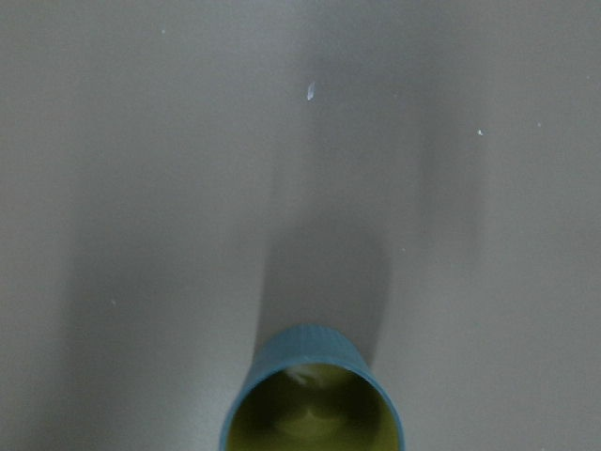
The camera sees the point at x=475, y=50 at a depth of 29.7 centimeters.
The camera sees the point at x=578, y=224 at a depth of 29.4 centimeters.
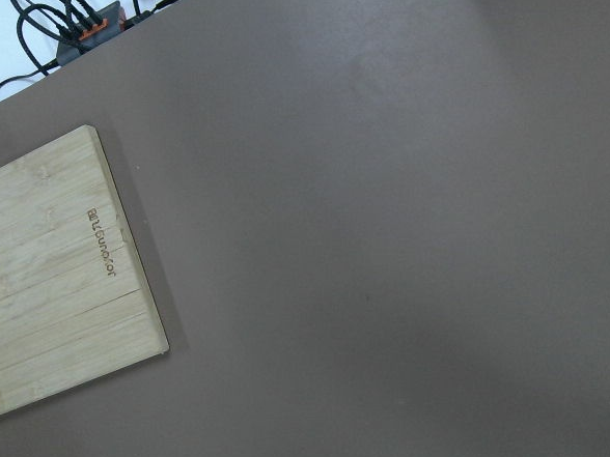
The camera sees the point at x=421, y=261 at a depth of 41.7 centimeters.
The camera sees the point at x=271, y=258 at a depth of 45.0 centimeters.
